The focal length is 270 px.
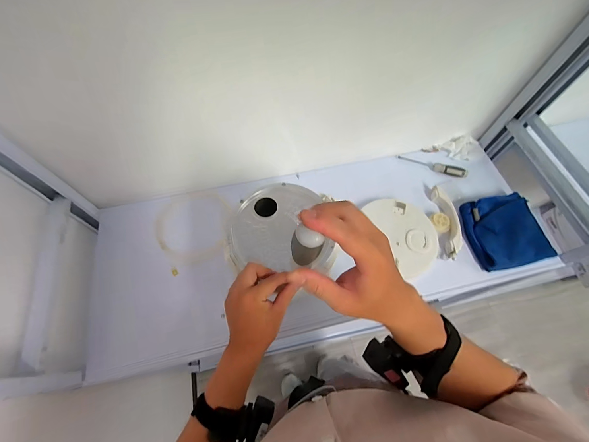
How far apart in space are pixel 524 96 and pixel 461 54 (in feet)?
0.65

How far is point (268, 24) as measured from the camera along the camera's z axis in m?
0.72

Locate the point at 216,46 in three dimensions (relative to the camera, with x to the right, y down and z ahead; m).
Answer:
(-0.199, -0.448, 0.698)

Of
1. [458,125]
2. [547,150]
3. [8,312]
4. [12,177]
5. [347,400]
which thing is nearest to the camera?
[347,400]

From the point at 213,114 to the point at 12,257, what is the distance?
509mm

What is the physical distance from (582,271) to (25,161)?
2307 millimetres

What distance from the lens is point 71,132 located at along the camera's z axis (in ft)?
1.72

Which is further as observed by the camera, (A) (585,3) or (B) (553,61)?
(B) (553,61)

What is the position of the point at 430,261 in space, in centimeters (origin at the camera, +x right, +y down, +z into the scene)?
(31.7, 9.5, 63.6)

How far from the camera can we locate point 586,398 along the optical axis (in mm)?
1424

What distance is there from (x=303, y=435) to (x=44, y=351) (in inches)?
18.88

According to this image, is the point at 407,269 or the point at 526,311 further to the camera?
the point at 526,311

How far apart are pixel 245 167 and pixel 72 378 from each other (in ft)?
1.93

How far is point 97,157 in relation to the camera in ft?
1.89

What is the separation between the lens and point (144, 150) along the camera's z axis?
2.059 feet

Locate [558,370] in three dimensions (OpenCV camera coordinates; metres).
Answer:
(1.457, 0.824, 1.499)

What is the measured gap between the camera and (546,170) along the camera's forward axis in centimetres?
72.0

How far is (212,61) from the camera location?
2.293 ft

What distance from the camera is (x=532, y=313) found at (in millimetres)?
1615

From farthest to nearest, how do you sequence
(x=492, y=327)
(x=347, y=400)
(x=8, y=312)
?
(x=492, y=327)
(x=8, y=312)
(x=347, y=400)

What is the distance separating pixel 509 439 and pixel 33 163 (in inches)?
30.80

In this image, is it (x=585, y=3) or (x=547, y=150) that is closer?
(x=585, y=3)

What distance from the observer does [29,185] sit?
55.2 centimetres
